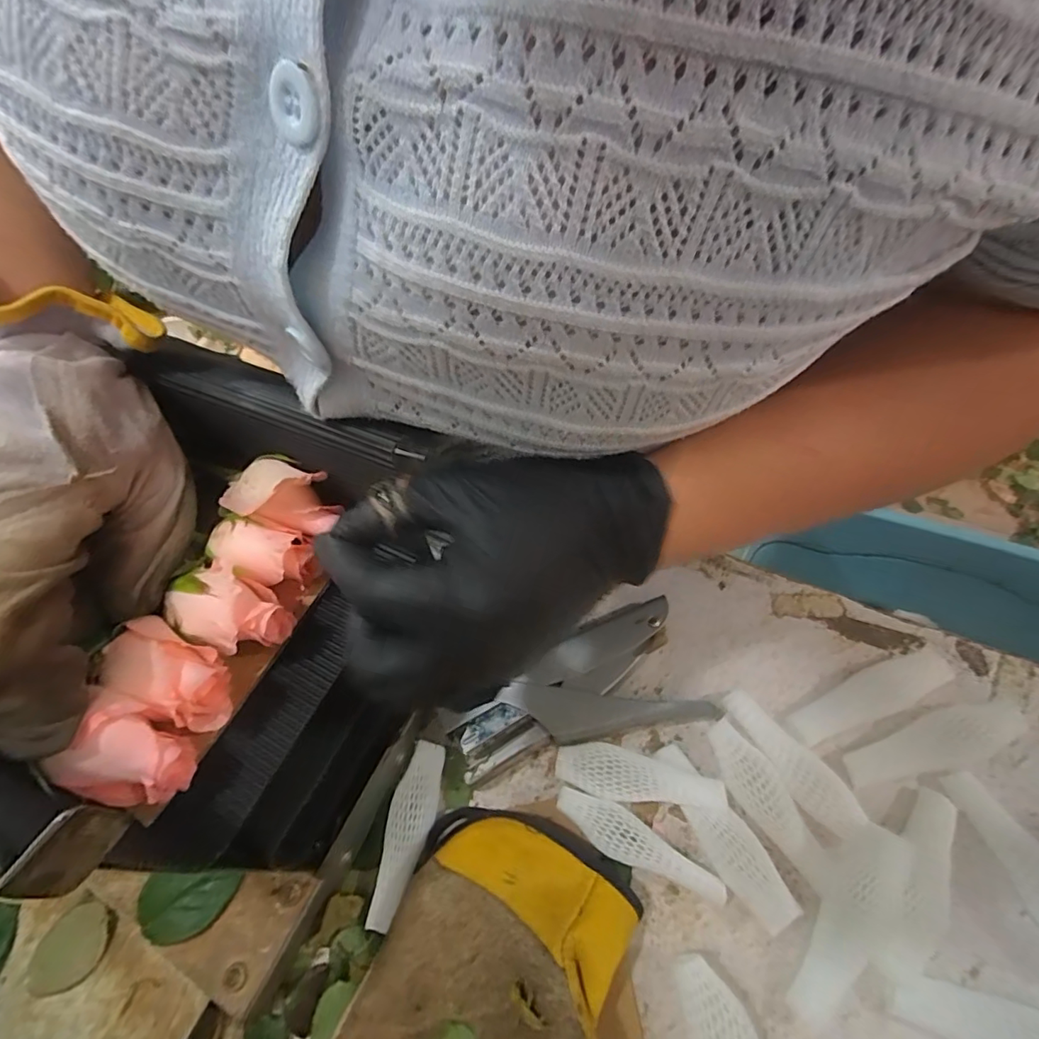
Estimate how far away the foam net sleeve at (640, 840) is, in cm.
25.4
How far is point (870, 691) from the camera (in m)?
0.282
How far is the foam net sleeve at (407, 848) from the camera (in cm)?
27.6
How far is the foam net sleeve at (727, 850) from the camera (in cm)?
25.6
